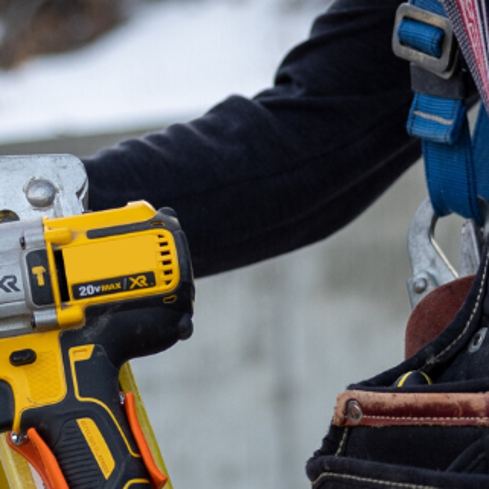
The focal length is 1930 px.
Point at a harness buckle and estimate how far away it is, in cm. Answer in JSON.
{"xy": [425, 40], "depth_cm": 107.6}
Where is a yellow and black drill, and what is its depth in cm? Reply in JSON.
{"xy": [66, 431], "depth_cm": 96.8}
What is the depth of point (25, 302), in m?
0.966
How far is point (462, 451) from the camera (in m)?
0.901
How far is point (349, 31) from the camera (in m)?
1.202
